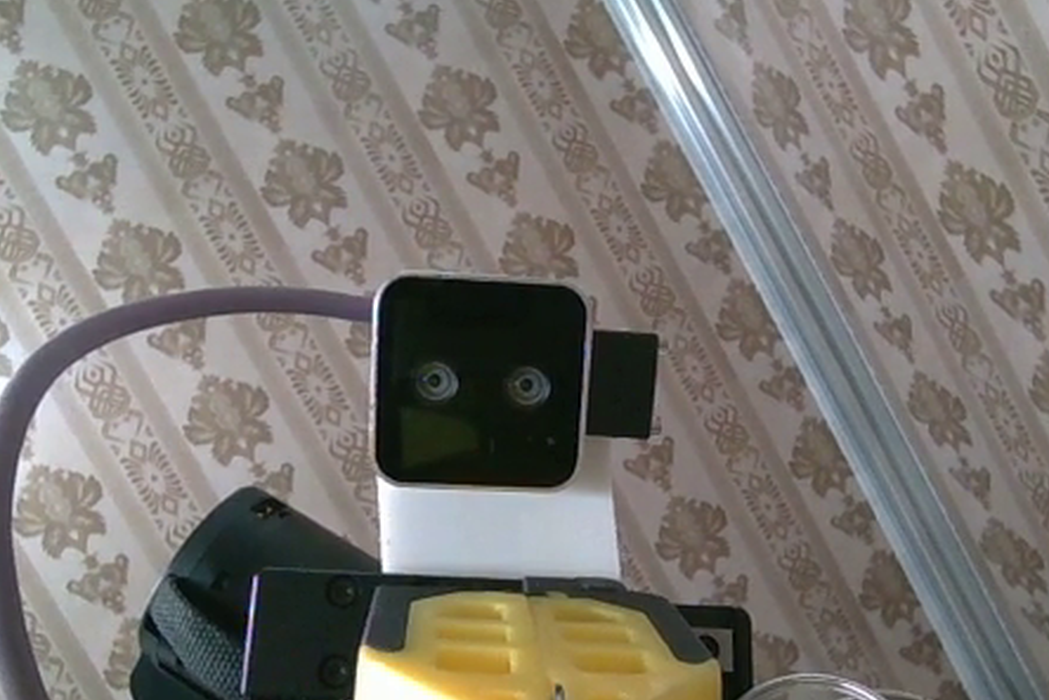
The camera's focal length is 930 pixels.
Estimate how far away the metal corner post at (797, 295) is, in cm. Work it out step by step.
True span ≈ 5.5 cm
Edges: (768, 311), (827, 280)
Span in the image = sqrt((827 - 768)^2 + (311 - 280)^2) = 67 px
Depth = focal length * true span / span in the image = 930 * 5.5 / 67 = 76.3 cm
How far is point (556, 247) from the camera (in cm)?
77.4
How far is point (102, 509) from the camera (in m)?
0.70
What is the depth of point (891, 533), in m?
0.82
